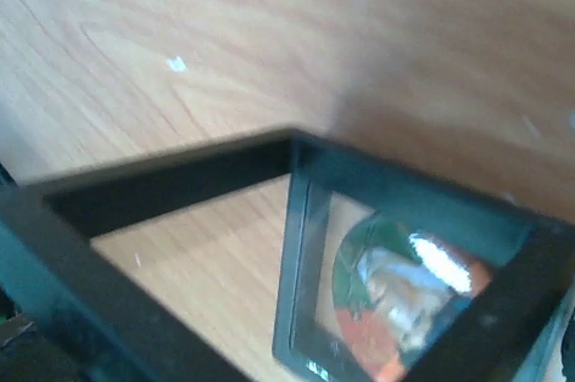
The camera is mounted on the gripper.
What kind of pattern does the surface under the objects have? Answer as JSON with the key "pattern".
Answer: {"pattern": "wood grain"}
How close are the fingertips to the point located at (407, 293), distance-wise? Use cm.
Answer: 2.7 centimetres
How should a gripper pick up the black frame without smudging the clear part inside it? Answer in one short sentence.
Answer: Grip it gently by its rigid outer edge and keep off the clear part.
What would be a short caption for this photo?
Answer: Dark frame and glossy round item
